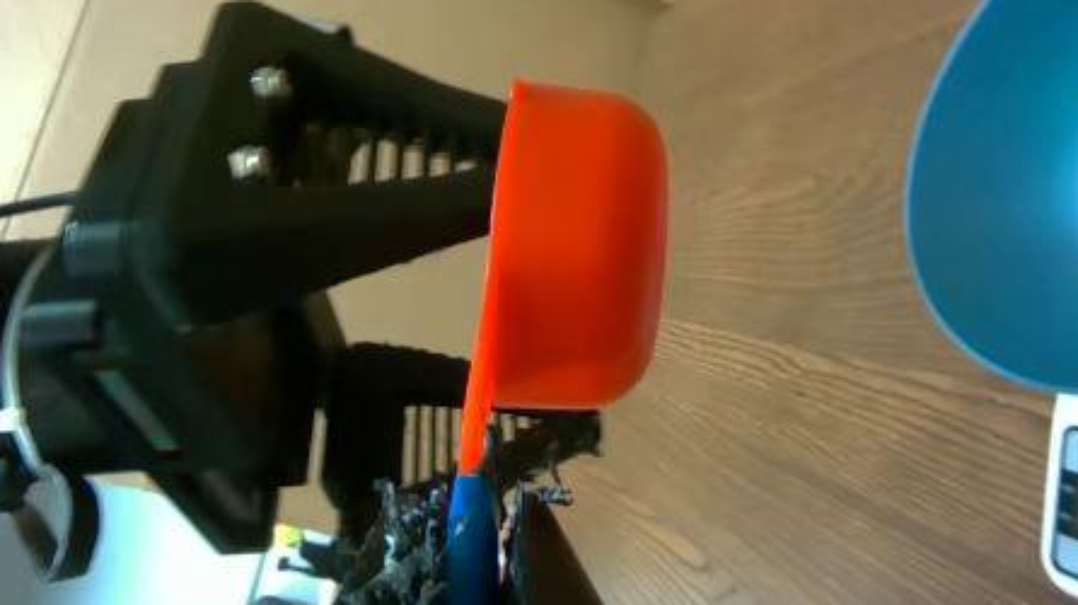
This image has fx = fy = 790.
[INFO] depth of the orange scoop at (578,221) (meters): 0.112
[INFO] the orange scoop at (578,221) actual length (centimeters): 4.8
